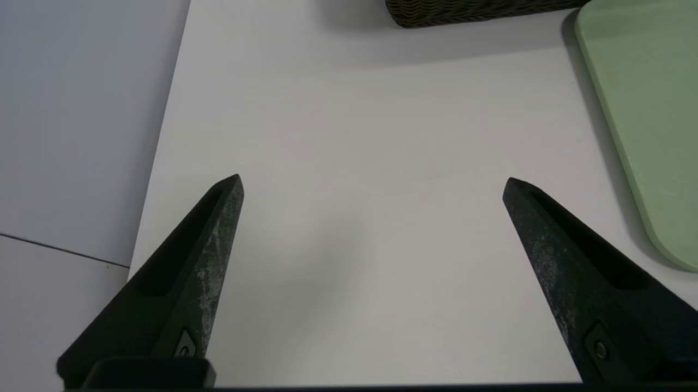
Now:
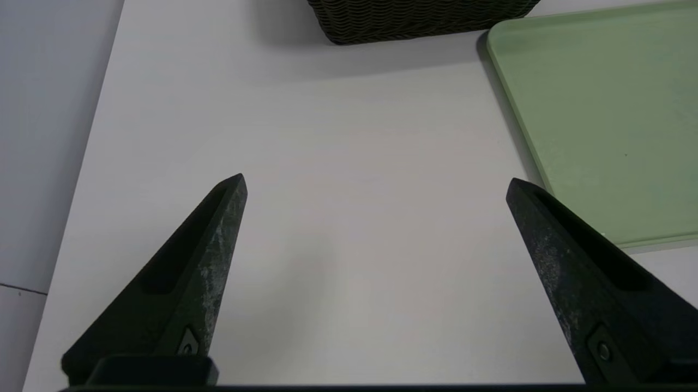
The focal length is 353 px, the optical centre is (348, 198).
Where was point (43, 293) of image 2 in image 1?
[126, 266]
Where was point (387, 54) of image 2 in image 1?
[458, 39]
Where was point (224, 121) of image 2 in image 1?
[287, 109]
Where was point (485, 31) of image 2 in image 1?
[574, 10]
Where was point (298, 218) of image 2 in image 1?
[357, 213]
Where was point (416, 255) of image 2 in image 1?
[478, 261]
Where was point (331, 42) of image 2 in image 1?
[399, 26]
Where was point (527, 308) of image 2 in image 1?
hidden
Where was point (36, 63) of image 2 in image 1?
[120, 54]
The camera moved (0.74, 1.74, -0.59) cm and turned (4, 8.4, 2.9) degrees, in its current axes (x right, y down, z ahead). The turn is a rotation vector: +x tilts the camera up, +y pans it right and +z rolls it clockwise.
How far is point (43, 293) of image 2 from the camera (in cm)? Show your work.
In image 1: (126, 266)
Lens distortion: small
With the camera's turn undone = (126, 266) rotated by (-4, -8.4, -2.9) degrees = (46, 316)
Disparity in y = 316 - 293 = 23 px
Pixels from centre = 316 - 198 = 118 px
Depth = (focal length * move down - pixels from centre * move ahead) / disparity = (353 * 1.74 - 118 * (-0.59)) / 23 = (614.22 - (-69.62)) / 23 = 683.84 / 23 = 29.7 cm
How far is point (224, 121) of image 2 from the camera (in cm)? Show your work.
In image 1: (287, 109)
Lens distortion: small
With the camera's turn undone = (287, 109) rotated by (-4, -8.4, -2.9) degrees = (229, 137)
Disparity in y = 137 - 121 = 16 px
Pixels from centre = 137 - 198 = -61 px
Depth = (focal length * move down - pixels from centre * move ahead) / disparity = (353 * 1.74 - (-61) * (-0.59)) / 16 = (614.22 - 35.99) / 16 = 578.23 / 16 = 36.1 cm
